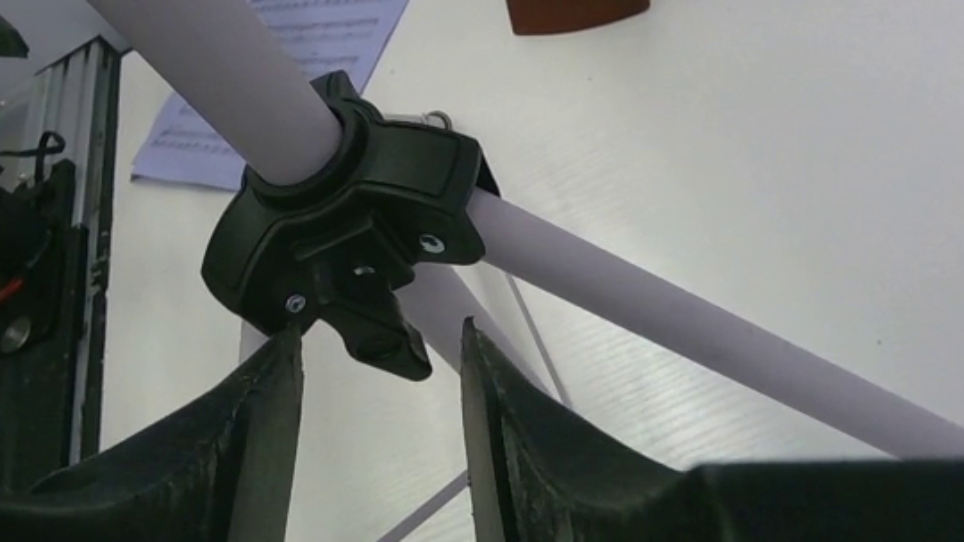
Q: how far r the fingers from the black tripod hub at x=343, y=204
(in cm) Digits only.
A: 3.3
